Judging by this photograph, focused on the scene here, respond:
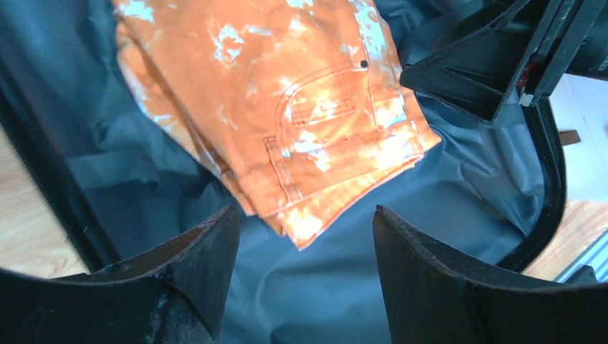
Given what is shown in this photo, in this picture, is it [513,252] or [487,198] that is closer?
[513,252]

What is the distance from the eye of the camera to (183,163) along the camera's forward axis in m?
0.28

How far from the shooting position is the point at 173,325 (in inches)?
2.88

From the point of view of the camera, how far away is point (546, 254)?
0.51m

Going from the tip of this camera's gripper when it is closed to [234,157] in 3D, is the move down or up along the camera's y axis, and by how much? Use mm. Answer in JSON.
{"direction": "up", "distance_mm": 32}

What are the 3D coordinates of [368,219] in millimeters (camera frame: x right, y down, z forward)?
(66, 50, 351)

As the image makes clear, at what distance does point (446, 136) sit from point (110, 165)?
344 mm

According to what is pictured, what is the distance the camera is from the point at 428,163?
0.38 meters

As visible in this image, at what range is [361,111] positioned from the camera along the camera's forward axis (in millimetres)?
312

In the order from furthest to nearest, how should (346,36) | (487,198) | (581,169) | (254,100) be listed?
1. (581,169)
2. (487,198)
3. (346,36)
4. (254,100)

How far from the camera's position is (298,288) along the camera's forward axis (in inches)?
12.39

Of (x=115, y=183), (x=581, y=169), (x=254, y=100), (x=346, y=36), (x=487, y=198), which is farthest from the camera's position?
(x=581, y=169)

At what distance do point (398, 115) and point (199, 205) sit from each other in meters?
0.21

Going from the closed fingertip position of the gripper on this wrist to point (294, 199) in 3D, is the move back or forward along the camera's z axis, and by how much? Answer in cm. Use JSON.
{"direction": "forward", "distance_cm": 11.3}

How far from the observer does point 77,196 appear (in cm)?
17.3

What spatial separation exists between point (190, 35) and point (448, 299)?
10.41 inches

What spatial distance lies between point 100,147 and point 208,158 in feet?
0.27

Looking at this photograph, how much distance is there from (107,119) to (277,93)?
14.0 centimetres

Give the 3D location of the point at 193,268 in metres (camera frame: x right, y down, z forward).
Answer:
(-0.032, 0.026, 0.086)

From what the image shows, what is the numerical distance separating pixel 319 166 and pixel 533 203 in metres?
0.25

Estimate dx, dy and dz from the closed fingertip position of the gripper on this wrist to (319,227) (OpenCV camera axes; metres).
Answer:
(0.010, 0.029, 0.125)

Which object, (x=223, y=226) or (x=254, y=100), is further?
(x=254, y=100)

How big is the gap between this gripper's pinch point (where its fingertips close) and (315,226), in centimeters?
12.6

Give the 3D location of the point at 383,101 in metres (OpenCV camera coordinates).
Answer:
(0.075, -0.075, 0.313)

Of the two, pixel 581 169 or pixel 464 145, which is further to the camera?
pixel 581 169

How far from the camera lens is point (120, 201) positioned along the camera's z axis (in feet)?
0.72

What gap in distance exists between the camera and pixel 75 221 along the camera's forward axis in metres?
0.17
